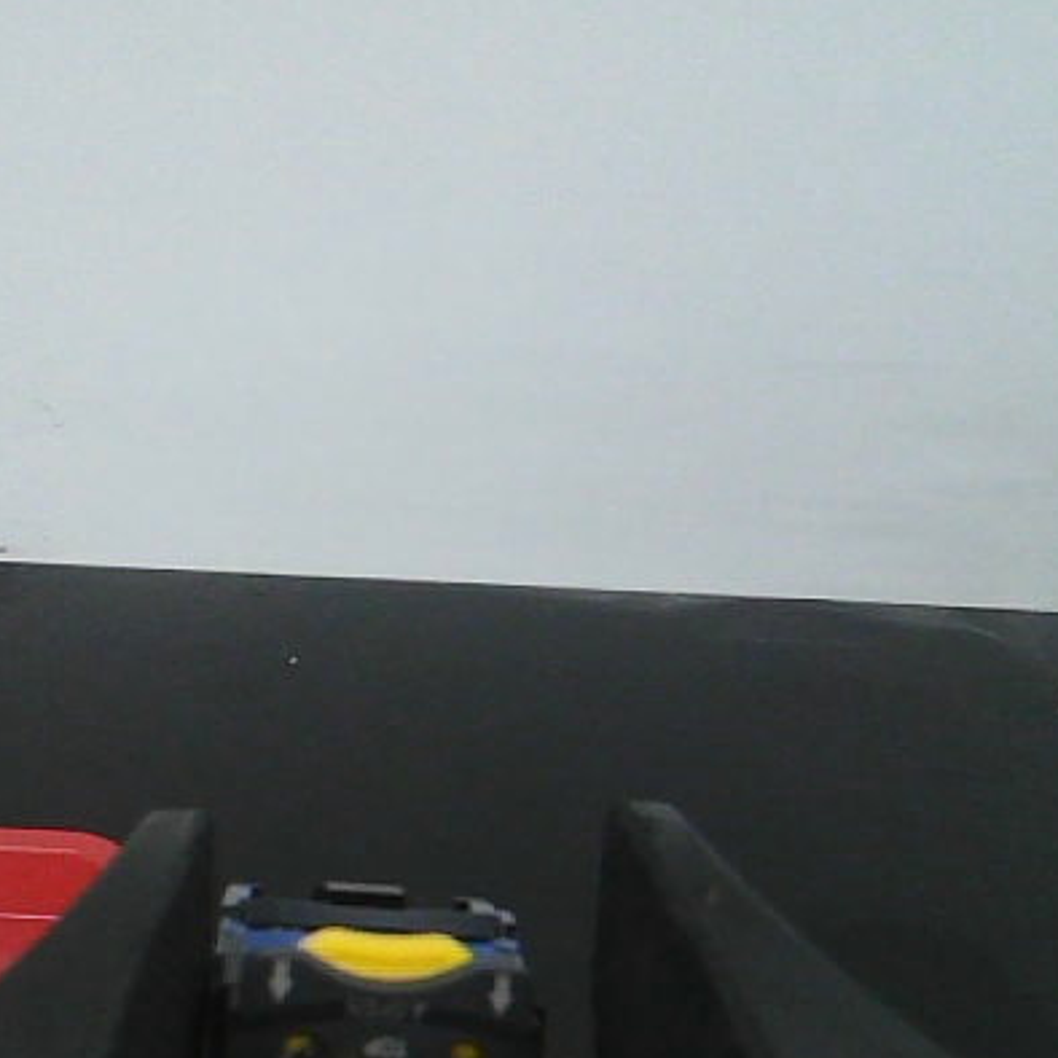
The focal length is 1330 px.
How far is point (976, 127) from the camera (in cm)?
78.8
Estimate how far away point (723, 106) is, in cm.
78.7
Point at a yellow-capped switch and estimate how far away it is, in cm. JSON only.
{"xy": [374, 954], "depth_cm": 10.9}
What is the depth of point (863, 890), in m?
0.621
